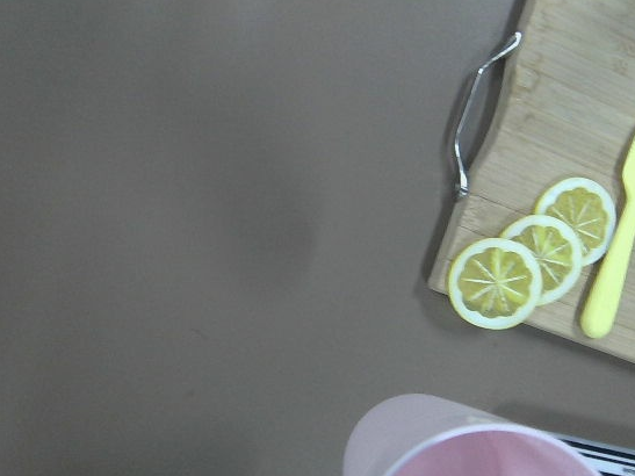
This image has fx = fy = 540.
From where this photo was taken, how far away is the surface at (257,297)?
A: 334 millimeters
B: 1210 millimeters
C: 636 millimeters
D: 176 millimeters
A
What distance is the surface at (245,105) from the camera at?
A: 337 millimeters
B: 166 millimeters
C: 684 millimeters
D: 82 millimeters
A
How far is the surface at (536,410) from where the picture was taken?
A: 753 millimeters
B: 364 millimeters
C: 1556 millimeters
B
At what distance from the camera does the surface at (224,28) appear?
A: 554 millimeters
B: 337 millimeters
B
How far off is the surface at (197,80) from whoever took this picture?
A: 188 millimeters
B: 106 millimeters
C: 333 millimeters
C
Checking: how far is the surface at (457,271) from the surface at (197,80)?
A: 100 millimeters
B: 198 millimeters
B
For this image, is the surface at (457,271) less than 510 millimeters away from the camera?
A: Yes
B: No
A
